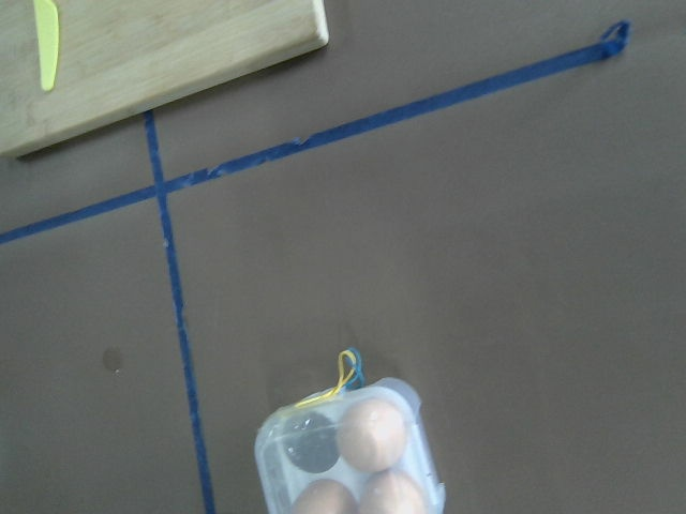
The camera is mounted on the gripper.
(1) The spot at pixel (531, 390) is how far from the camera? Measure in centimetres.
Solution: around 31.4 centimetres
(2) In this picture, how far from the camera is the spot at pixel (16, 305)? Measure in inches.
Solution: around 18.6 inches
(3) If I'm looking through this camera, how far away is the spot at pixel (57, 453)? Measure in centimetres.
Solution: around 45.5 centimetres
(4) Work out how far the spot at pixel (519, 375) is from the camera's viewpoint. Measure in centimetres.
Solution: around 31.6 centimetres
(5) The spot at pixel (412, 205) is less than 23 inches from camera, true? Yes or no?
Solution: yes
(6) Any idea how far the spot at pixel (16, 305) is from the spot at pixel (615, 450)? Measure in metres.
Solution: around 0.512 metres
